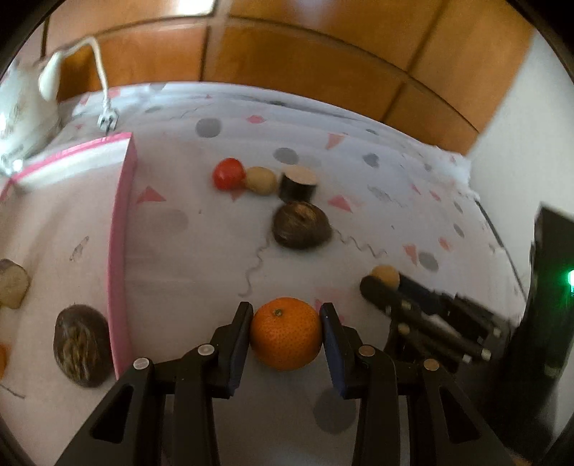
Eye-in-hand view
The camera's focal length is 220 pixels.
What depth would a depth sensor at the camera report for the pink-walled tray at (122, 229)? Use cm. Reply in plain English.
Close to 12.3 cm.
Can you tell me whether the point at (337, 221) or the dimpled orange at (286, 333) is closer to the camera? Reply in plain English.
I'd say the dimpled orange at (286, 333).
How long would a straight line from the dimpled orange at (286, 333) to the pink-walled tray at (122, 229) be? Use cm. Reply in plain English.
About 12.9 cm apart.
